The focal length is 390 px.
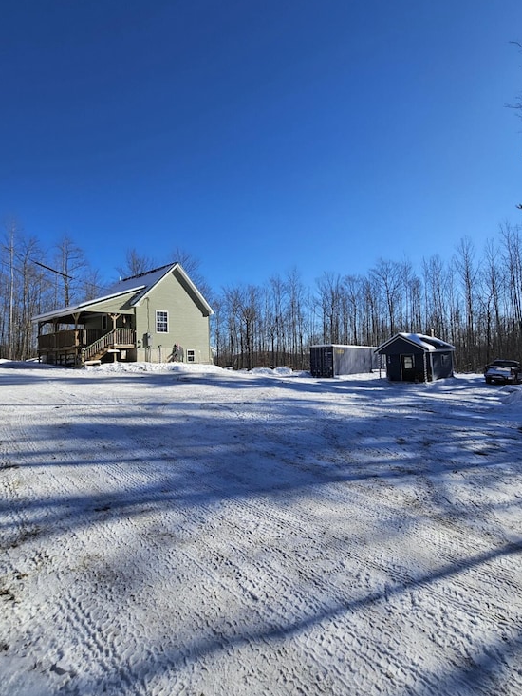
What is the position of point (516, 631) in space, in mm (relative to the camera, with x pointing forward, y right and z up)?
(2060, 1321, -1462)

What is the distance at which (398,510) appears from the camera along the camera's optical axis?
136 inches

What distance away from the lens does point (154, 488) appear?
373cm

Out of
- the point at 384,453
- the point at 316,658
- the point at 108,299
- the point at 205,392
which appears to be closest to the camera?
the point at 316,658

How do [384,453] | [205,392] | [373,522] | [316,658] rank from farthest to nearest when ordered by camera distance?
1. [205,392]
2. [384,453]
3. [373,522]
4. [316,658]

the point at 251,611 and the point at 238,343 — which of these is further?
the point at 238,343

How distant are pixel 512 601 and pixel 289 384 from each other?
1256 cm

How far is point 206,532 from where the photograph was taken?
9.85ft

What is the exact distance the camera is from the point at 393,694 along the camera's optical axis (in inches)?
67.0

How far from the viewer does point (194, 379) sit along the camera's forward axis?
14.5m

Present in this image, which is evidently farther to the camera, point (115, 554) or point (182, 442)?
point (182, 442)

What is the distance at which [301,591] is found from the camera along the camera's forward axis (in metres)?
2.36

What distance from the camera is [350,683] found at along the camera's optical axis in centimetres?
175

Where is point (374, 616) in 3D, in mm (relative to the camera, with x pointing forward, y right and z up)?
(2145, 608, -1435)

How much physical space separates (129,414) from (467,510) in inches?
203

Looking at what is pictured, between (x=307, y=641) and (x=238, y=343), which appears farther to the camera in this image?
(x=238, y=343)

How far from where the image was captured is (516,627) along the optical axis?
209 centimetres

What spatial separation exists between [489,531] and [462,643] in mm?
1438

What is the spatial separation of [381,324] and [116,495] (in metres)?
47.2

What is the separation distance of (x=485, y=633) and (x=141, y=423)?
5066mm

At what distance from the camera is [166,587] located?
2369mm

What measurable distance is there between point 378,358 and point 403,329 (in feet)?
56.5

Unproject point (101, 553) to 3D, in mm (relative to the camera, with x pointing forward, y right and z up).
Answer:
(2681, -1062, -1361)
